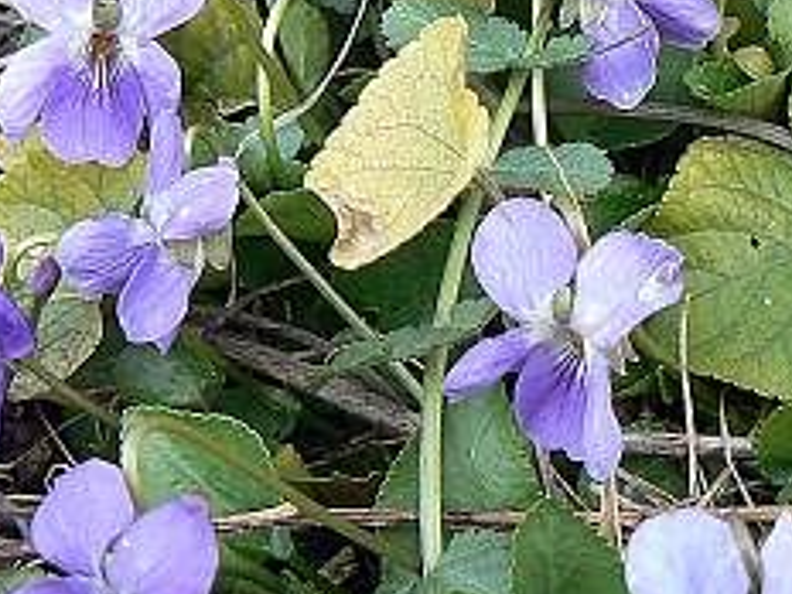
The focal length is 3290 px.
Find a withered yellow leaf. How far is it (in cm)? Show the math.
Pixel: (404, 148)
Edges: (339, 264), (465, 22)
Span in pixels = sqrt((465 - 339)^2 + (264 - 22)^2) = 273 px
Real span: about 2.2 cm
Distance from the camera = focal length * real span / span in pixels = 3290 * 2.2 / 273 = 26.5 cm
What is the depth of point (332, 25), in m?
0.306
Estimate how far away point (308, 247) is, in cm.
28.4
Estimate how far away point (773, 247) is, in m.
0.277
